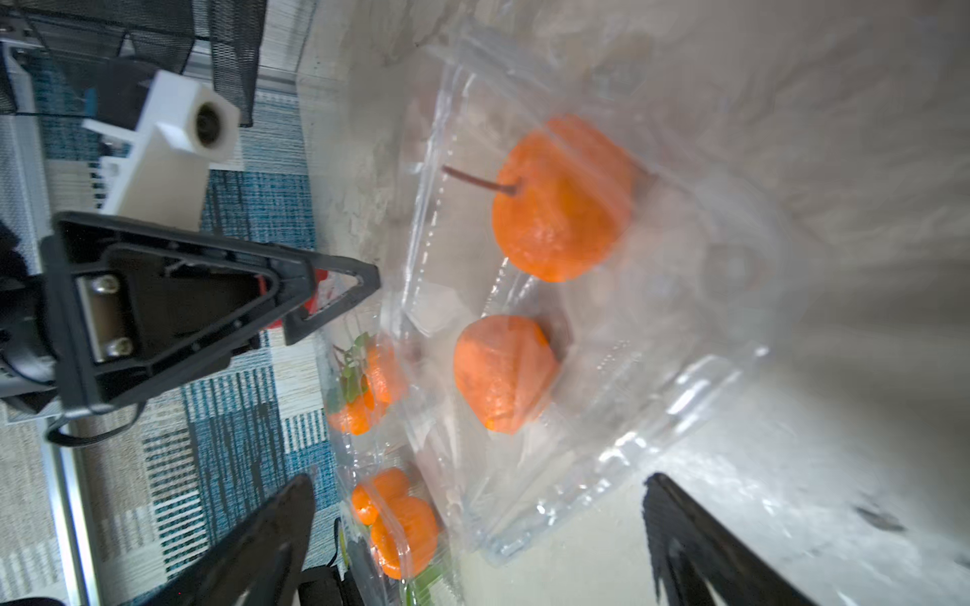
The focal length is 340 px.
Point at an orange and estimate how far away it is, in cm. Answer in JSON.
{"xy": [412, 512], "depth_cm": 33.0}
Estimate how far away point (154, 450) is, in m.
0.590
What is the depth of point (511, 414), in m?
0.196
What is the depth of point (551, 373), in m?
0.189
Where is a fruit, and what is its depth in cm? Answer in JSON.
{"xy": [506, 367], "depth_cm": 19.3}
